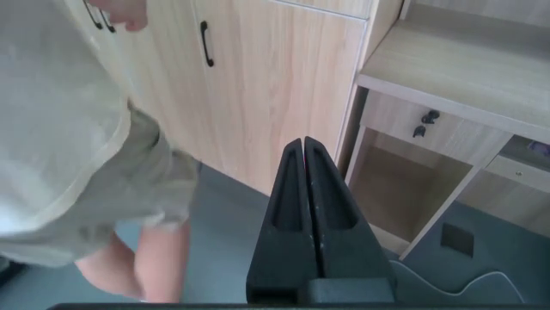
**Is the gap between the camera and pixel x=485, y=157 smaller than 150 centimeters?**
yes

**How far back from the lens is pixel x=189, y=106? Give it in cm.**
100.9 centimeters

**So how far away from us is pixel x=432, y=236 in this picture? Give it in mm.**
1137 millimeters

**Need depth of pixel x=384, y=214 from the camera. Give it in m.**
1.075 meters

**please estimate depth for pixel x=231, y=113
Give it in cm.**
92.3 centimeters

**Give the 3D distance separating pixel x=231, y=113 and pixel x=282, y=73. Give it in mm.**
265 millimeters

